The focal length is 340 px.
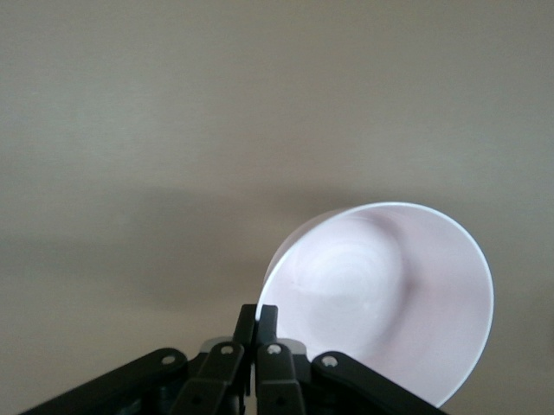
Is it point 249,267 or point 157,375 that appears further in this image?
point 249,267

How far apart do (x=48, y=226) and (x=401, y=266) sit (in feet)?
1.018

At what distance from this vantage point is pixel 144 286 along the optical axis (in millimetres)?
331

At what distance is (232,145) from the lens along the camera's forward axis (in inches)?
12.80

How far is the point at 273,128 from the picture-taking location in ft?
1.077

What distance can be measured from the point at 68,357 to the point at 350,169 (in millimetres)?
338

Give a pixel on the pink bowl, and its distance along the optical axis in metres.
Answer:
(389,295), 0.212 metres

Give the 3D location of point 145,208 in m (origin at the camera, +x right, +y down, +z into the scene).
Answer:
(-0.128, -0.002, 0.321)

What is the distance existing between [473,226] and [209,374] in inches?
14.27

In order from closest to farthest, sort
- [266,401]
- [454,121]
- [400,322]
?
[266,401], [400,322], [454,121]

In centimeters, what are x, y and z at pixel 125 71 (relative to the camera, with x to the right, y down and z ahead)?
(-14.0, -12.7, 30.2)

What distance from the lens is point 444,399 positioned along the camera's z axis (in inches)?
6.79

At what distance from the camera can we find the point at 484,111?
1.169ft

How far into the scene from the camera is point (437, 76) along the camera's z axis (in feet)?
1.128

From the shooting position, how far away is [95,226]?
0.317 metres

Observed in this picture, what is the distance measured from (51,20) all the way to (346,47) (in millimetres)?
266

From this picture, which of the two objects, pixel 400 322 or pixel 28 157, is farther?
pixel 28 157

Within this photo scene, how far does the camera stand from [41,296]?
318 mm
